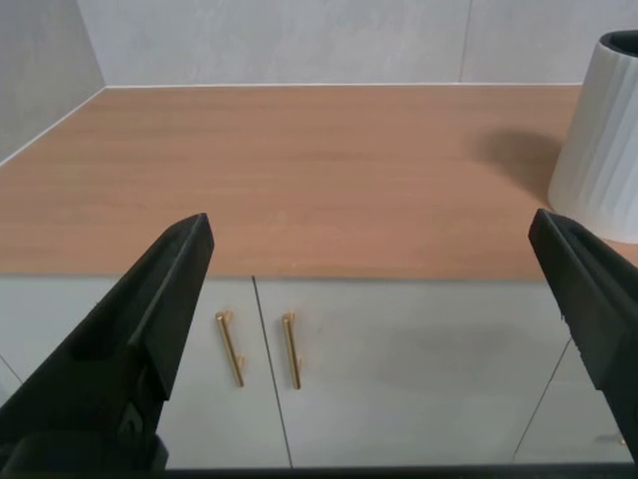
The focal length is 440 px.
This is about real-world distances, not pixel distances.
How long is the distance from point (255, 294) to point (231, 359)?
0.124m

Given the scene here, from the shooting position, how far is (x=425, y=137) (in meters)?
0.733

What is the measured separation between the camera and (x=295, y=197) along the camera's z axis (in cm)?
59.3

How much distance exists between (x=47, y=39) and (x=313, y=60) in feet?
1.652

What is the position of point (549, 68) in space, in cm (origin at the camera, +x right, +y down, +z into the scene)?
(50.0, -37.1, 91.0)

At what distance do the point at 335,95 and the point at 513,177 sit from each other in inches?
17.66

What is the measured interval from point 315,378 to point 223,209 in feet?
0.896

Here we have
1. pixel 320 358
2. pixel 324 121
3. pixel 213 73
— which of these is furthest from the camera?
pixel 213 73

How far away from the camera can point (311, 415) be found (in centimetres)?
69.9

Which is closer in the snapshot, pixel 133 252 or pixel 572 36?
pixel 133 252

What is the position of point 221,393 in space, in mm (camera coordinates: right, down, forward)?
(-148, 234, 662)

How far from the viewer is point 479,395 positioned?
0.644 meters

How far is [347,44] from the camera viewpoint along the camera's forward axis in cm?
91.0

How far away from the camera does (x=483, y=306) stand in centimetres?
50.5

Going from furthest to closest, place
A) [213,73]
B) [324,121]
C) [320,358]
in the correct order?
1. [213,73]
2. [324,121]
3. [320,358]

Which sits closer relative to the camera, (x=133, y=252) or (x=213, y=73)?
(x=133, y=252)

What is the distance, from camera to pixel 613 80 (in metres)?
0.413

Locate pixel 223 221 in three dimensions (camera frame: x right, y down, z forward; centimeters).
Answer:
(-11.9, -2.3, 55.3)

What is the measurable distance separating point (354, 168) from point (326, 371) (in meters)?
0.301

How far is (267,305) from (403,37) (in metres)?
0.667

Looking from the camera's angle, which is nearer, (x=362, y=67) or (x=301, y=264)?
(x=301, y=264)

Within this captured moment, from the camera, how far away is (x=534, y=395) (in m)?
0.642

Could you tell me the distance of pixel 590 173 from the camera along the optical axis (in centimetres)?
46.3
